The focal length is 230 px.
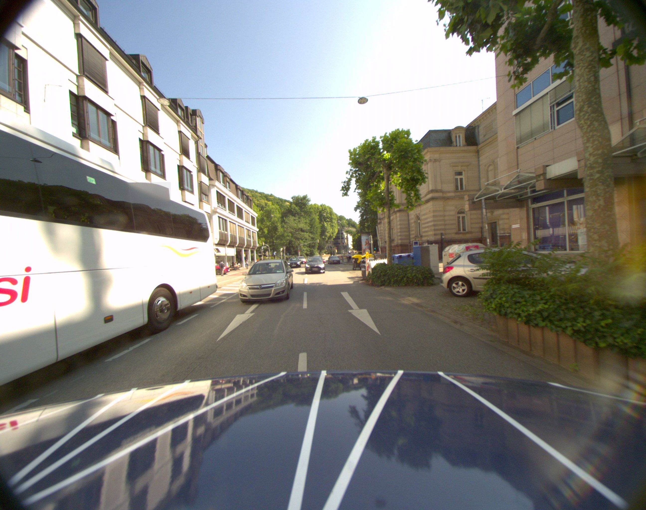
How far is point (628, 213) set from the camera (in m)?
8.64

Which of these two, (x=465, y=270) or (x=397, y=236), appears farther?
(x=397, y=236)

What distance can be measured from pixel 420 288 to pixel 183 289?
875 centimetres

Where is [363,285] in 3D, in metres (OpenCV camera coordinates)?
(2.09, 1.47, 12.05)

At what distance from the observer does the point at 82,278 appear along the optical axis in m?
3.50

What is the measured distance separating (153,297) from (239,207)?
36.0 m

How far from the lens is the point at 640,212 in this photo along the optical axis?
8.58 m

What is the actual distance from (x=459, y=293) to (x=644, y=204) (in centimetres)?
866

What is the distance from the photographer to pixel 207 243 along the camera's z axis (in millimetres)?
7973

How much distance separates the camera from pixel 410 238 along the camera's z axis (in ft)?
99.8

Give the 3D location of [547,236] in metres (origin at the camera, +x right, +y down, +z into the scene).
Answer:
(12.18, -1.12, 12.38)

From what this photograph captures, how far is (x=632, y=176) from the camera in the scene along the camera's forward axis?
7.23m

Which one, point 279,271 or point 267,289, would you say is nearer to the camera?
point 267,289

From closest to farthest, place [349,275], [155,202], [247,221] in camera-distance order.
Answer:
[155,202] → [349,275] → [247,221]

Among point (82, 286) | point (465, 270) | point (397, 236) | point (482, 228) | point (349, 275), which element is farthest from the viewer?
point (397, 236)

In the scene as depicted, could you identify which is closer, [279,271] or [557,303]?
[557,303]

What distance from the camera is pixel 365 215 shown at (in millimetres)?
53455

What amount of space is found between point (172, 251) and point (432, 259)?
11846mm

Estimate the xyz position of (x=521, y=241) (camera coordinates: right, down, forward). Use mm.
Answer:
(11611, -923, 13387)

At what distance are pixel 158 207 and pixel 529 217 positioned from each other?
17.0 metres

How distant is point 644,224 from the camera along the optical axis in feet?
28.2

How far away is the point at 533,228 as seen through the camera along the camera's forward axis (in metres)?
12.6

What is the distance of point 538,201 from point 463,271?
10.1 m
